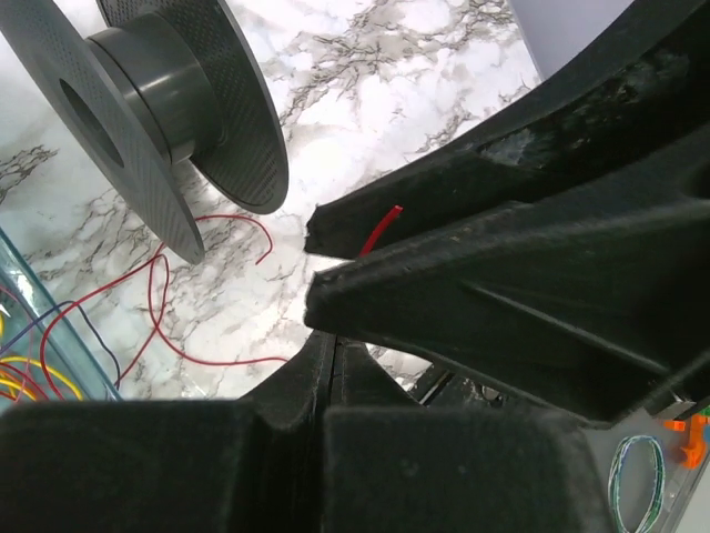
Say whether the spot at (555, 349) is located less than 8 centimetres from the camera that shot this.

No.

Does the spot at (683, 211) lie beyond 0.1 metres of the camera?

No.

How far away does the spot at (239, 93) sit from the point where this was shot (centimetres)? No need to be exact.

23 centimetres.

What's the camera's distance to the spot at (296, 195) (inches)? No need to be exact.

17 inches.

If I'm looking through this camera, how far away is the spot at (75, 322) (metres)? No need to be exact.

0.33 metres.

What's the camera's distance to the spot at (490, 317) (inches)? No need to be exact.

4 inches.

